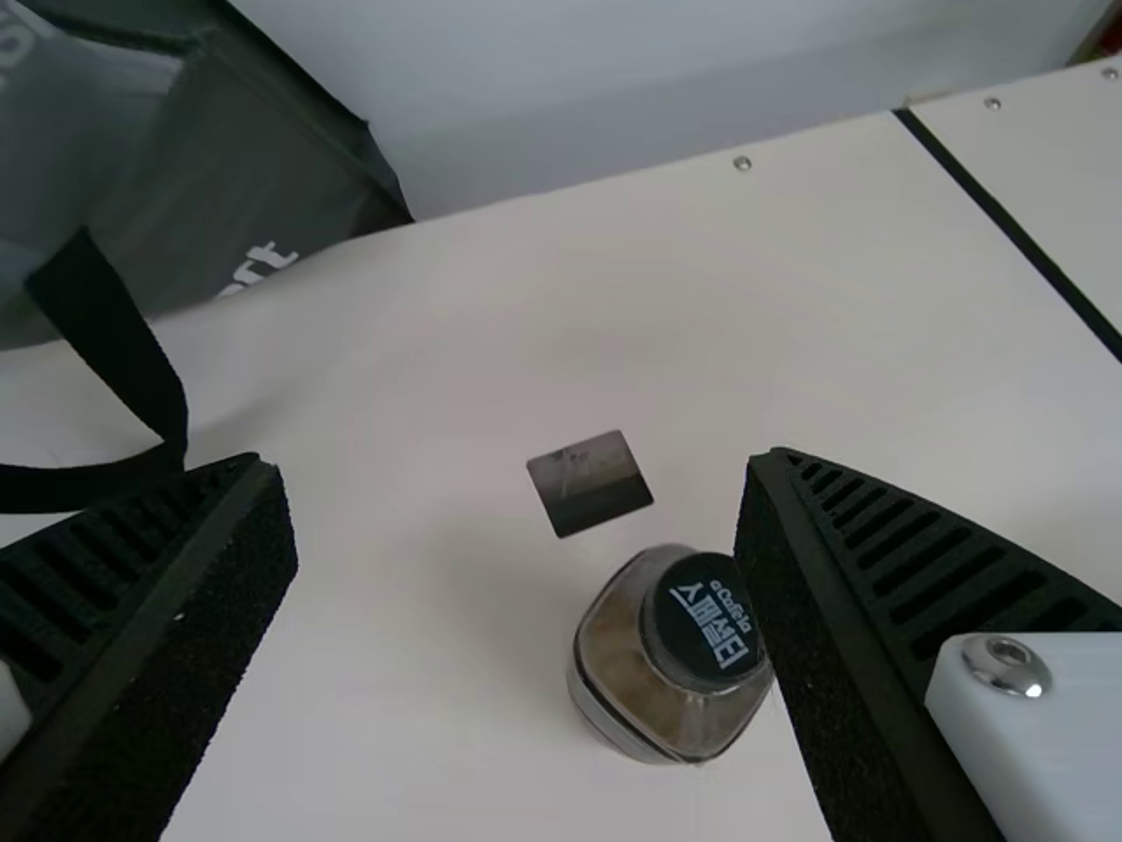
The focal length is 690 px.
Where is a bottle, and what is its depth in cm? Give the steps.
Location: (635, 658)
Opposite edges: (595, 600), (759, 709)
Span in pixels = √((759 - 595)² + (709 - 600)²) = 197 px
Physical span ≈ 6.4 cm
Distance = focal length · physical span / span in pixels = 690 · 6.4 / 197 = 22.4 cm
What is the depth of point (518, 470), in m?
0.400
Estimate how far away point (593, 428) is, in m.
0.416
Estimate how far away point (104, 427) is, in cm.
39.4
